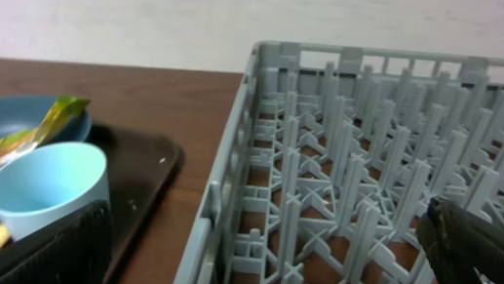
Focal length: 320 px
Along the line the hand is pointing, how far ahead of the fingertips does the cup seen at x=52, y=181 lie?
Roughly 0.138 meters.

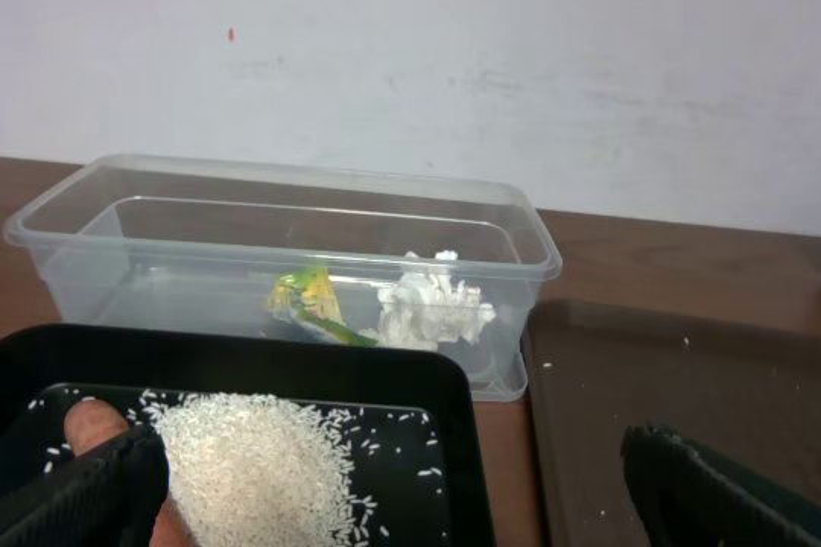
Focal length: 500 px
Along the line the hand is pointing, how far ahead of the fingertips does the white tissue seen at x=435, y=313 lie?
Roughly 0.190 meters.

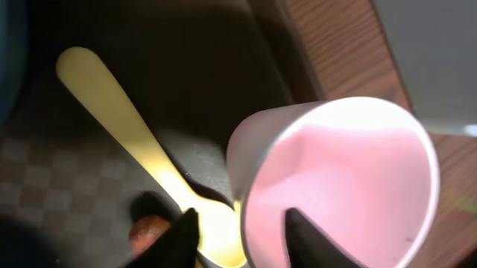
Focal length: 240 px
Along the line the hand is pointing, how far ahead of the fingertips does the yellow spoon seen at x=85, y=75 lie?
Roughly 0.059 meters.

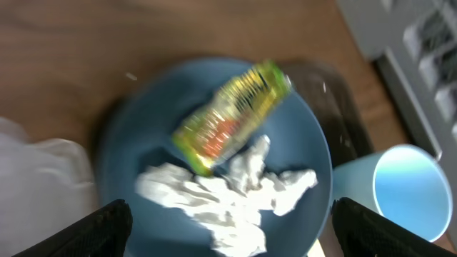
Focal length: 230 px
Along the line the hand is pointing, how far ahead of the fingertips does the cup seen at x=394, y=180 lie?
Roughly 0.110 meters.

